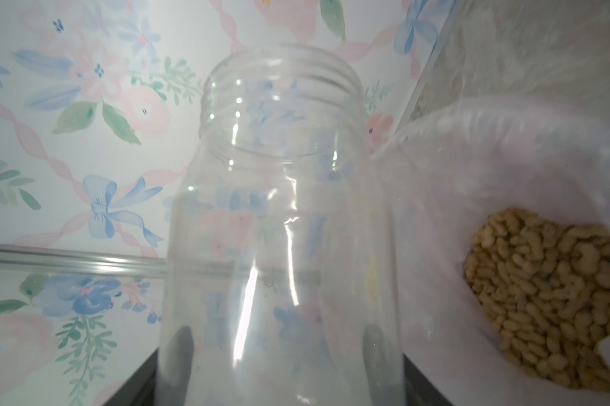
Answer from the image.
Input: From the wrist camera, does the moldy peanuts show up left or right of the gripper?
A: left
B: right
Output: B
Input: how much further does the gripper need to advance to be level with the moldy peanuts
A: 16.2 cm
B: 3.5 cm
C: 7.5 cm
Output: A
